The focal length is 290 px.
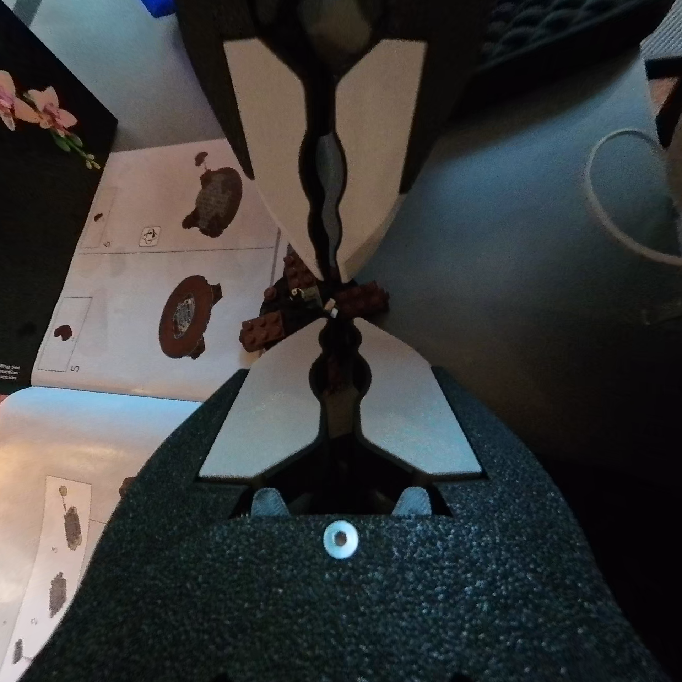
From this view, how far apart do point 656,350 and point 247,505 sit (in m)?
0.18

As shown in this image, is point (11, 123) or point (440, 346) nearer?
point (440, 346)

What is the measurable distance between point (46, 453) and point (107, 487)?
0.05 m

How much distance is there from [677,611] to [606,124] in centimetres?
22.7

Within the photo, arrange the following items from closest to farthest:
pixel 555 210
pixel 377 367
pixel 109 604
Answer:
1. pixel 109 604
2. pixel 377 367
3. pixel 555 210

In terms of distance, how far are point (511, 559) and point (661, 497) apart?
125mm

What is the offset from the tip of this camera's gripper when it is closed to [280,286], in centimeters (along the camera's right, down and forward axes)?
(-3.7, -2.4, 2.8)

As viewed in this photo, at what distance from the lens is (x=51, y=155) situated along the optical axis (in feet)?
0.67

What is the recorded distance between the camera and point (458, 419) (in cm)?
7.7

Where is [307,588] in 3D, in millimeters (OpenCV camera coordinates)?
(-5, 38, 44)

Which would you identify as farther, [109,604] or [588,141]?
[588,141]

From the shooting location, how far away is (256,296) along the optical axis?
180 millimetres

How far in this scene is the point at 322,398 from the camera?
15.6 centimetres

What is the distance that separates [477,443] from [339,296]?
108 millimetres

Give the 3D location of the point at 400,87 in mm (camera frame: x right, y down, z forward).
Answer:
(19, -79, 89)

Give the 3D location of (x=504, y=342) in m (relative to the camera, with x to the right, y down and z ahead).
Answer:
(0.082, 0.001, 0.144)

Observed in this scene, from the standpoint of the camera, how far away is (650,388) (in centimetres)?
12.7

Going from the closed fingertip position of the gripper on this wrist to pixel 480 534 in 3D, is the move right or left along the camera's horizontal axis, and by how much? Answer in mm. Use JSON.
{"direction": "right", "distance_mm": 24}

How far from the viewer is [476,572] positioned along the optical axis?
4.6 centimetres

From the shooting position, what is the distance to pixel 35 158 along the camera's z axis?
196 millimetres

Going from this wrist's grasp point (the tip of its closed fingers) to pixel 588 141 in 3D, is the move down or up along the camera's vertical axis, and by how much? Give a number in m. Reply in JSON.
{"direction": "up", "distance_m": 0.103}

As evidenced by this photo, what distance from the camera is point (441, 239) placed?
6.48 inches

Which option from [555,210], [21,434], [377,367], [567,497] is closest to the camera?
[377,367]

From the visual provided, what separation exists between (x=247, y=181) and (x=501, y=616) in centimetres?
24.2

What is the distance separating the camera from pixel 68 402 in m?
0.18

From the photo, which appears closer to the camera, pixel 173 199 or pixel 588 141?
pixel 588 141

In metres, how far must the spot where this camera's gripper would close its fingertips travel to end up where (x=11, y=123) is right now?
0.25
